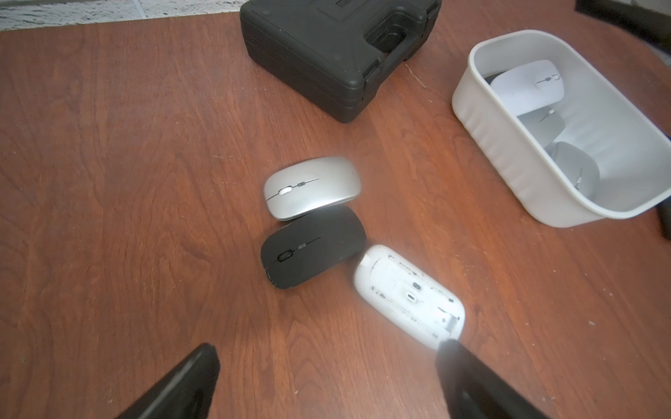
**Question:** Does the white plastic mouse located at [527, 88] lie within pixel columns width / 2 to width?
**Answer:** yes

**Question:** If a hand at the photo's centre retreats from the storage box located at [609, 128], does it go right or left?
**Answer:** left

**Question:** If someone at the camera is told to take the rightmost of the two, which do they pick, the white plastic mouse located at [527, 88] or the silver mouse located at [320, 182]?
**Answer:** the white plastic mouse

